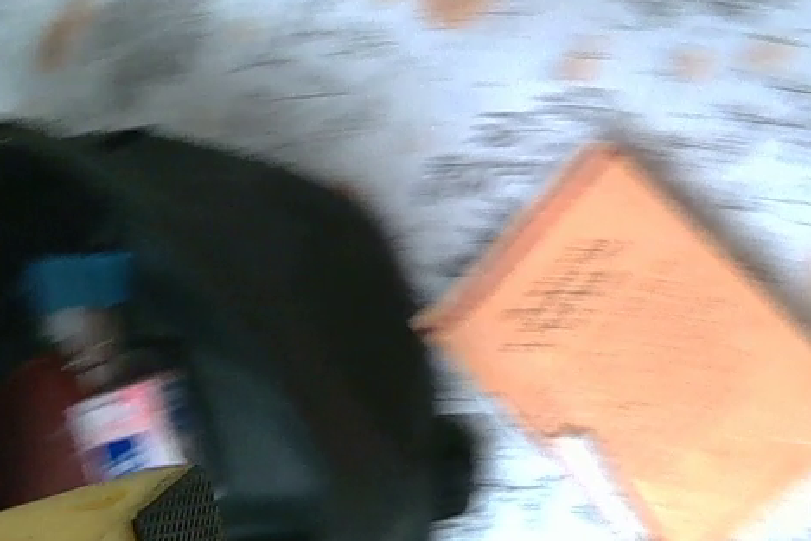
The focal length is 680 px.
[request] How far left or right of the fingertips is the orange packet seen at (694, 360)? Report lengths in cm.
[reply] 6.5 cm right.
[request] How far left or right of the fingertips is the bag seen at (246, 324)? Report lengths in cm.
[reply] 9.2 cm left.
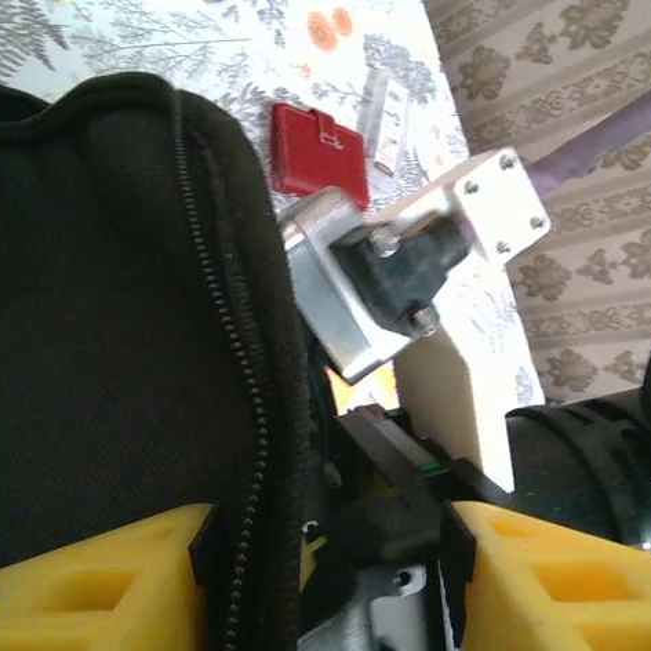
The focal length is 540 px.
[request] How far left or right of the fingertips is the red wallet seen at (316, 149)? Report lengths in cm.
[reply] 0.9 cm left.
